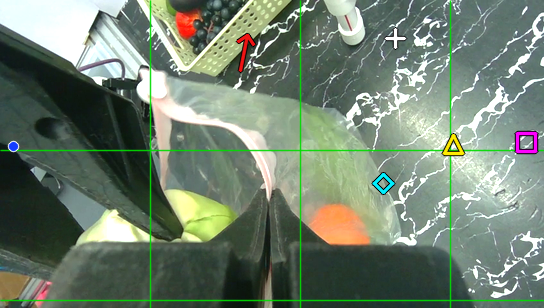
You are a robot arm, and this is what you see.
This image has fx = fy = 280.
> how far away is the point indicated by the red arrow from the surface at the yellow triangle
Roughly 36.7cm in a straight line.
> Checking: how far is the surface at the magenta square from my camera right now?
Estimated at 34.7cm.
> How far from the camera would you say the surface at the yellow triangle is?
It's about 37.9cm away.
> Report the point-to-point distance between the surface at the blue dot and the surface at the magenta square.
Looks like 47.9cm.
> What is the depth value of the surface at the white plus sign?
Looks like 40.9cm.
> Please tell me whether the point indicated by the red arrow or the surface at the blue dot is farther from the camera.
I think the point indicated by the red arrow.
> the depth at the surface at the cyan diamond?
Maybe 41.4cm.
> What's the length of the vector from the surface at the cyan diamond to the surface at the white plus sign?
Looks like 21.6cm.
